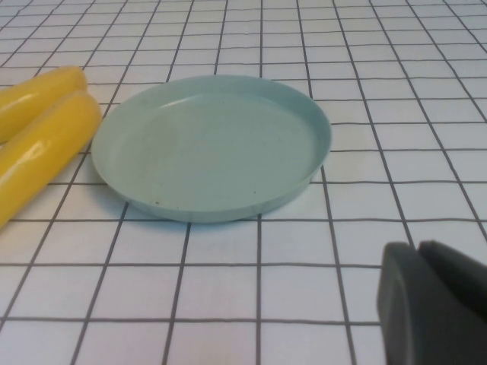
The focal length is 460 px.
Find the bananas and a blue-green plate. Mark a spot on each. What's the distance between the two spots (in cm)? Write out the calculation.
Bananas: pixel (46, 144), depth ≈ 33.5 cm
Blue-green plate: pixel (214, 144), depth ≈ 39.5 cm
Offset across the image ≈ 11.7 cm
Depth offset = 39.5 − 33.5 = 6.0 cm
Distance = √(offset across the image² + depth offset²) = √(11.7² + 6.0²) = 13.1 cm
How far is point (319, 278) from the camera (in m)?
0.289
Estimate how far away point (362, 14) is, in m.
0.614
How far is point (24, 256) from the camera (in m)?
0.314
